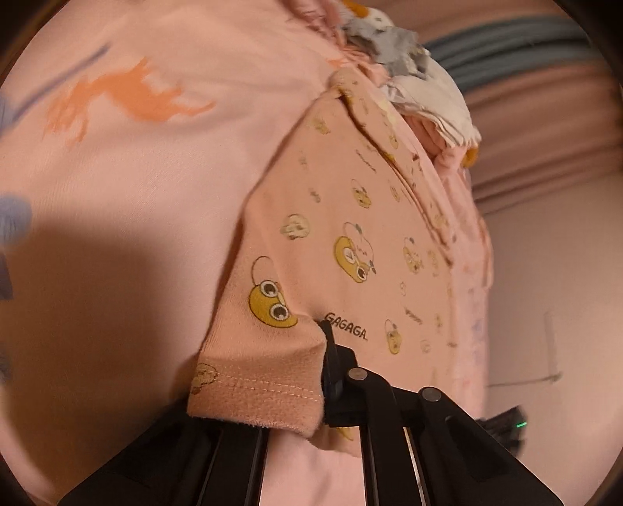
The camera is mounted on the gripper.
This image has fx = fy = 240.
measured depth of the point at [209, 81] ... 9 cm
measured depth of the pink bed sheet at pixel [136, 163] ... 6 cm
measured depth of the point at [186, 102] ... 8 cm
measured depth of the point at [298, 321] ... 8 cm
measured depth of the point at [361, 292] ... 14 cm
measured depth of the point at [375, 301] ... 15 cm
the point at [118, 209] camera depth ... 6 cm
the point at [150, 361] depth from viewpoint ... 5 cm
